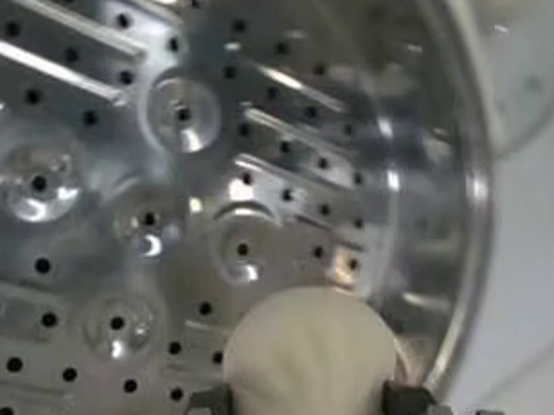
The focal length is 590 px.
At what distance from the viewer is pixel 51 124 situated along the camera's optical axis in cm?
26.4

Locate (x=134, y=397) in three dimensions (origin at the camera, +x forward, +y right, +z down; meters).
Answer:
(0.287, -0.071, 0.094)

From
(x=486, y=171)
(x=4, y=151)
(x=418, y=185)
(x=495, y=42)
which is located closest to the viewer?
(x=4, y=151)

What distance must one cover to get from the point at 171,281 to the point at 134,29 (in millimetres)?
118

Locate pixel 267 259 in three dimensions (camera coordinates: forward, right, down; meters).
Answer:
(0.314, -0.005, 0.028)

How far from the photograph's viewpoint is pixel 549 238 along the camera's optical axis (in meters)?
0.610

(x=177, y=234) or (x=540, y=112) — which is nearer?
(x=177, y=234)

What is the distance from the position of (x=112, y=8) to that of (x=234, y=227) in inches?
4.56

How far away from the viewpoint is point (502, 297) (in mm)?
587

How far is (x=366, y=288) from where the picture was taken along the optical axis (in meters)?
0.334

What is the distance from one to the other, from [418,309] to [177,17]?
0.617ft

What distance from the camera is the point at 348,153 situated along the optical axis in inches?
13.14

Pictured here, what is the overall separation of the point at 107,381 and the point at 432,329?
0.537ft

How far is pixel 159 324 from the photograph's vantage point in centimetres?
29.0

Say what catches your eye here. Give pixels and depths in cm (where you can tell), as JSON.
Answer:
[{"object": "baozi", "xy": [310, 372]}, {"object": "perforated tray", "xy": [63, 193], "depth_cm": 26.8}]

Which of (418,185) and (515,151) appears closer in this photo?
(418,185)

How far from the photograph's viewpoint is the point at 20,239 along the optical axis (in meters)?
0.262

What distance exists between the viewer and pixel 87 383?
0.277 meters
